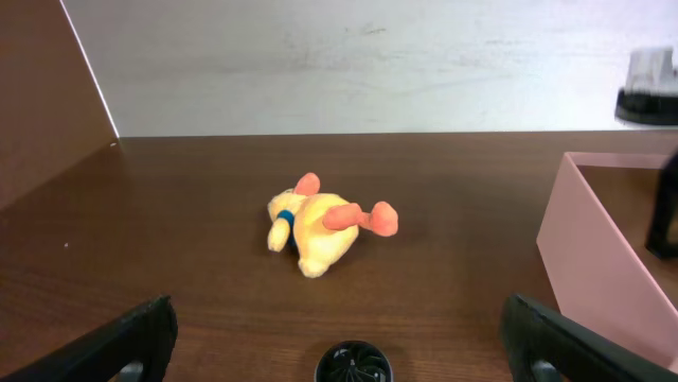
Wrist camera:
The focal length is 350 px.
**How far apart are the fingertips and the plush duck?
(A) 7.9 centimetres
(B) 4.7 centimetres
(C) 22.4 centimetres
(D) 13.3 centimetres**
(C) 22.4 centimetres

